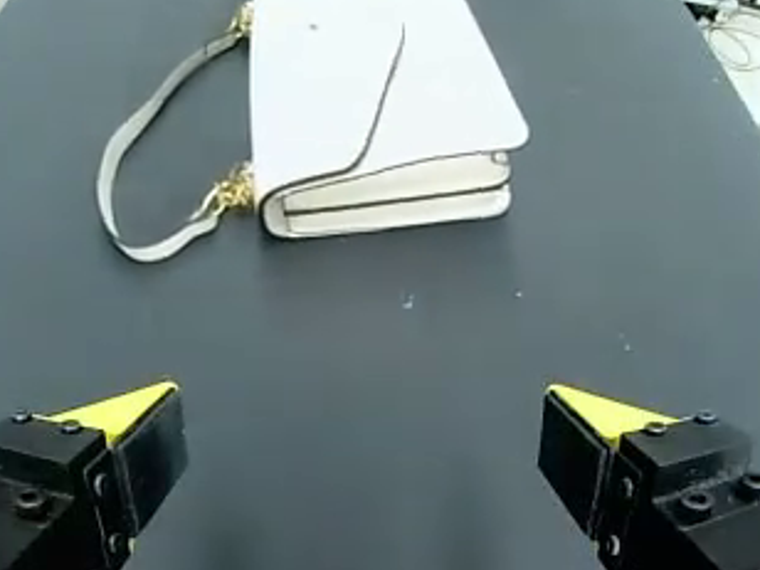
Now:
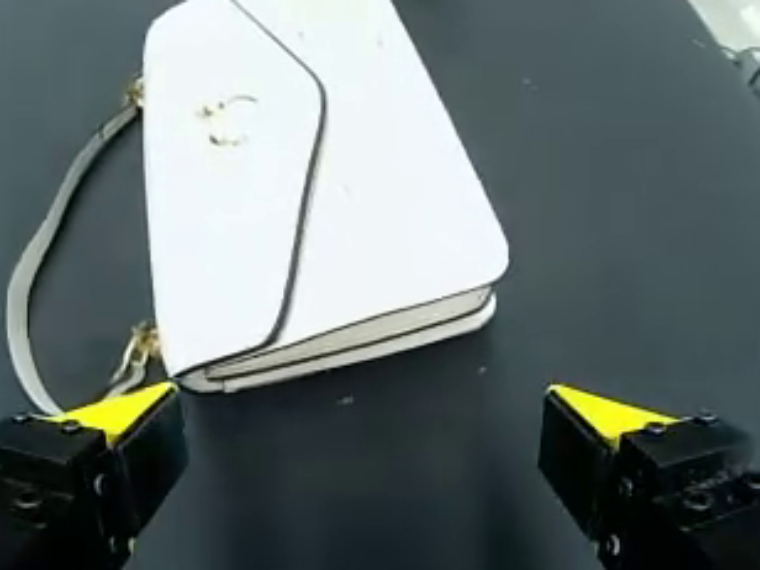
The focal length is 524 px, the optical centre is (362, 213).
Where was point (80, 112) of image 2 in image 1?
[182, 36]
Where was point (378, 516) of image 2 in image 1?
[405, 362]
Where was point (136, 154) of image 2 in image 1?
[231, 70]
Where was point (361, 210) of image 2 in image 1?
[428, 95]
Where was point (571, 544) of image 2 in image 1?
hidden
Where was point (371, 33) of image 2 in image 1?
out of view
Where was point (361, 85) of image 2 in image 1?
[434, 22]
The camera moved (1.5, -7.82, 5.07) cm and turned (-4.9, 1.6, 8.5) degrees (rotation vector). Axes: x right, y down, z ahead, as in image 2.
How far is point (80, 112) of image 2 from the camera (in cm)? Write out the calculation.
Match in image 1: (182, 36)
Lens distortion: too large to triangulate
Depth ≈ 30.0 cm
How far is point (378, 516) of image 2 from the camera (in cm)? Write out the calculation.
Match in image 1: (405, 362)
Lens distortion: too large to triangulate
Depth ≈ 18.6 cm
